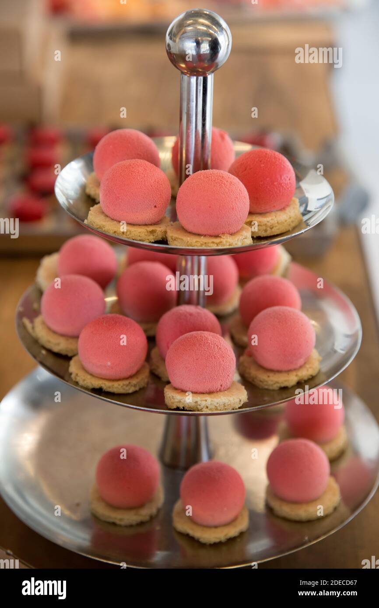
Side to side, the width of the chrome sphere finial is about 39 millimeters.
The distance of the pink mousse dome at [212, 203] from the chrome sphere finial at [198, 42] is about 92 millimeters.
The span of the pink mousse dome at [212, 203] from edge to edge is 42 millimeters.
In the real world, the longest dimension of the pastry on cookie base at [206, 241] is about 50 millimeters.
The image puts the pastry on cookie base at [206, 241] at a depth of 646 millimeters.
